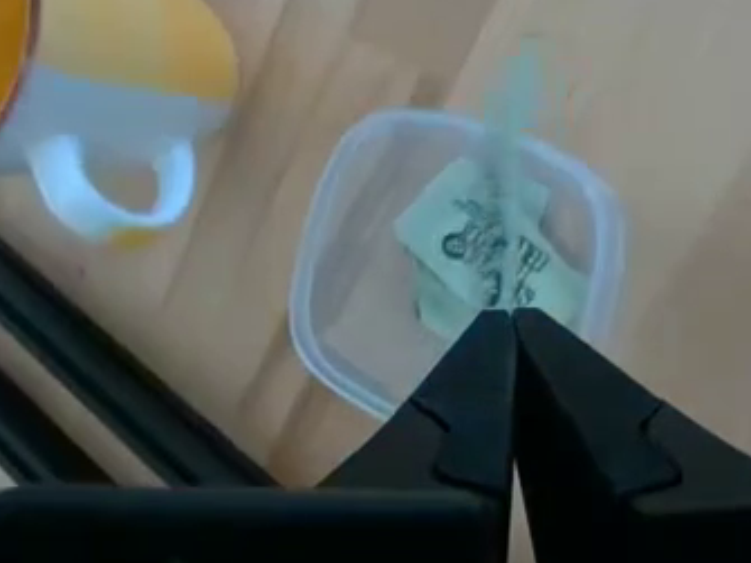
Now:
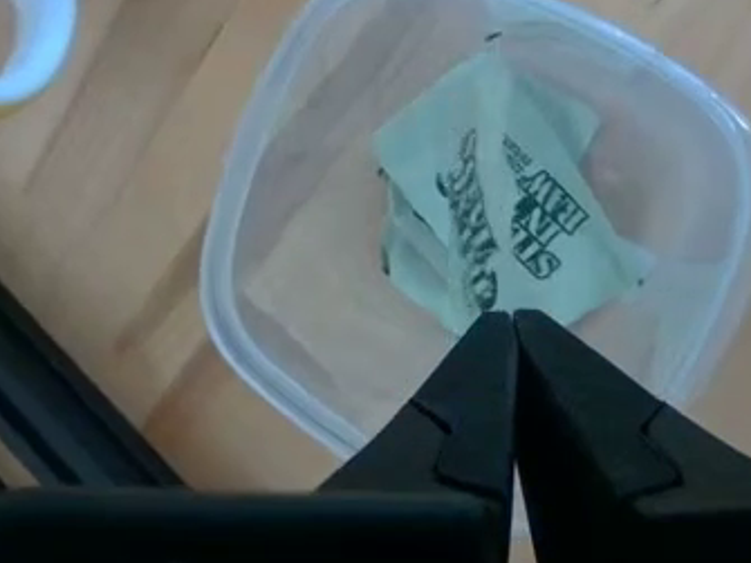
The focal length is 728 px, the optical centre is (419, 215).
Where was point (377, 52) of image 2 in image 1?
[392, 163]
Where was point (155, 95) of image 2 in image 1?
[249, 219]
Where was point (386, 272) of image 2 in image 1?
[419, 318]
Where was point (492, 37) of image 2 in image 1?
[464, 138]
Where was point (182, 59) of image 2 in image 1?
[264, 191]
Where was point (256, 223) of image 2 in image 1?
[327, 295]
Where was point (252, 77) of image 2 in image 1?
[312, 195]
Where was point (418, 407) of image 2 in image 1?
on the gripper
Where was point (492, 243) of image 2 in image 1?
[485, 275]
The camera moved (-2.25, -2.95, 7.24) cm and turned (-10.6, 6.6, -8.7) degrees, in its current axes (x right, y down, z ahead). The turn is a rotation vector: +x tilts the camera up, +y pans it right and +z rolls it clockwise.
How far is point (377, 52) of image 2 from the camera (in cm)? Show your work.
In image 1: (392, 163)
Lens distortion: small
With the camera's turn undone = (392, 163) rotated by (10.6, -6.6, 8.7) degrees = (324, 13)
Disparity in x = 324 - 377 = -53 px
Pixels from centre = 324 - 419 = -95 px
Depth = (focal length * move right - pixels from centre * move ahead) / disparity = (728 * (-2.25) - (-95) * 7.24) / (-53) = (-1638 - (-687.8)) / (-53) = -950.2 / (-53) = 17.9 cm
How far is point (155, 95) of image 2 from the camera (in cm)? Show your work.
In image 1: (249, 219)
Lens distortion: small
With the camera's turn undone = (249, 219) rotated by (10.6, -6.6, 8.7) degrees = (165, 47)
Disparity in y = 47 - 95 = -48 px
Pixels from centre = 47 - 215 = -168 px
Depth = (focal length * move down - pixels from centre * move ahead) / disparity = (728 * (-2.95) - (-168) * 7.24) / (-48) = (-2147.6 - (-1216.32)) / (-48) = -931.28 / (-48) = 19.4 cm
